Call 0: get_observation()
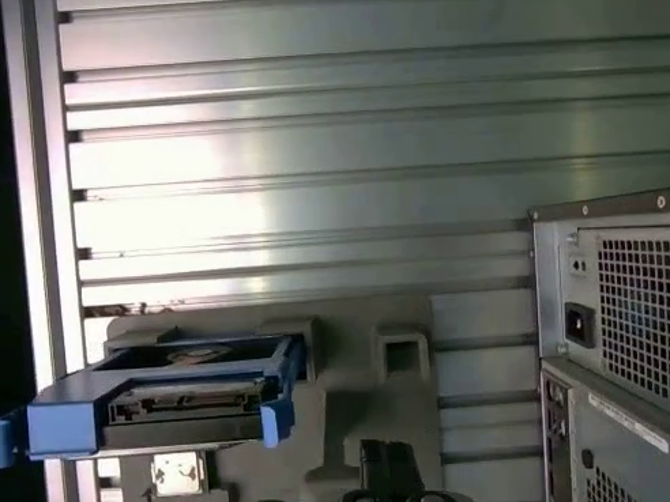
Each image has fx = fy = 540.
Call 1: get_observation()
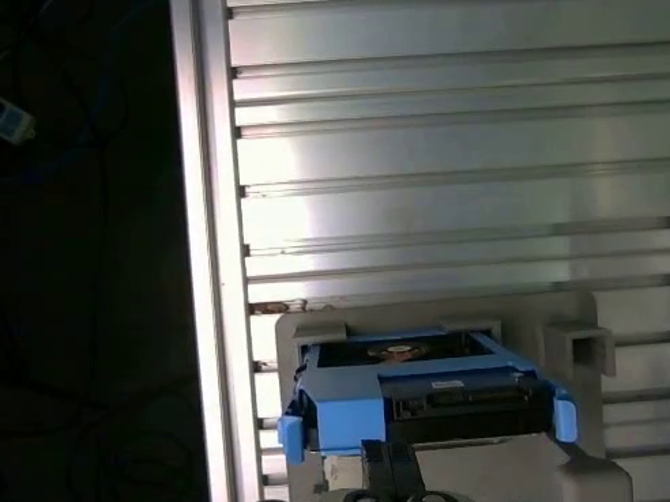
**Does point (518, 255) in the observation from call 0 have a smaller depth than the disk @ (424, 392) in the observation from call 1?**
No

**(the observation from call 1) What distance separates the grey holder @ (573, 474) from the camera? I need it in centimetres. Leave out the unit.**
22.8

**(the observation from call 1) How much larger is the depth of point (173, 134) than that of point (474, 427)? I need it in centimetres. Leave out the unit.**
99.6

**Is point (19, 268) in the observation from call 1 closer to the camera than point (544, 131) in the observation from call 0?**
No

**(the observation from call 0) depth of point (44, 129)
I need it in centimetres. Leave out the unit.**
36.8

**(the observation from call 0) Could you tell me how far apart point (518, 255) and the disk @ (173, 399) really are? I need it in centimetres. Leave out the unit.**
25.0

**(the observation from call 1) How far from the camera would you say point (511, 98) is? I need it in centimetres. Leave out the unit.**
36.4

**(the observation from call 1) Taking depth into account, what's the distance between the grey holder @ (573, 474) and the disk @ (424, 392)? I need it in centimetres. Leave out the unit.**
7.8

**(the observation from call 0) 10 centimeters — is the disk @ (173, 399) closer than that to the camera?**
No

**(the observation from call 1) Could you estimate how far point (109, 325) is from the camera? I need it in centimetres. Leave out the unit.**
122.0

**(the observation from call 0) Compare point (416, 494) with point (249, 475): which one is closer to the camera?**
point (416, 494)

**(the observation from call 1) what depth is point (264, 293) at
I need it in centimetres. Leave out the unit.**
36.9

